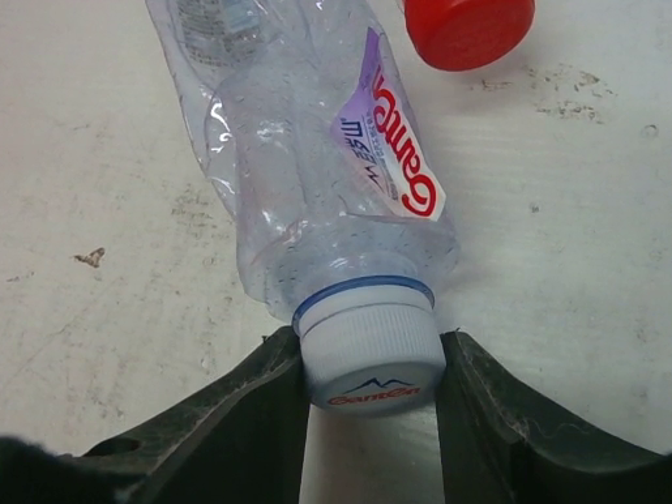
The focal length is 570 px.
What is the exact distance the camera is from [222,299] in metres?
0.175

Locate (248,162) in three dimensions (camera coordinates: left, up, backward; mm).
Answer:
(22, 22, -146)

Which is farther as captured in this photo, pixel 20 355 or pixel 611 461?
pixel 20 355

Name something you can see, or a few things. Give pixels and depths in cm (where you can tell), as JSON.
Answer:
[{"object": "red cap", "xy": [469, 11], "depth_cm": 13.6}, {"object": "crumpled clear bottle", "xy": [294, 157]}]

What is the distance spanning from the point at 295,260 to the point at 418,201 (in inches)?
1.21

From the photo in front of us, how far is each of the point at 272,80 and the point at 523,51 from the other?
0.078m

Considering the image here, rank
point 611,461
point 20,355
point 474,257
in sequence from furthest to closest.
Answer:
point 20,355 → point 474,257 → point 611,461

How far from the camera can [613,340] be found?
0.453ft

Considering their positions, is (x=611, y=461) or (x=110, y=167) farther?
(x=110, y=167)

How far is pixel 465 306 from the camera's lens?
0.500 feet

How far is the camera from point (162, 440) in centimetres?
7.8

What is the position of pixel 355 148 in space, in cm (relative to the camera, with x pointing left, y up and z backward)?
(-0.5, 2.5, -13.7)

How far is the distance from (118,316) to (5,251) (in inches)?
2.18

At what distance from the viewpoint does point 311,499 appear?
0.488 feet

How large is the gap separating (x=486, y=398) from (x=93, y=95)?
0.616 feet

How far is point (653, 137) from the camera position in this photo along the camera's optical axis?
15.1 cm

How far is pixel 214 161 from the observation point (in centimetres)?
15.7

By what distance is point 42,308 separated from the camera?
194mm
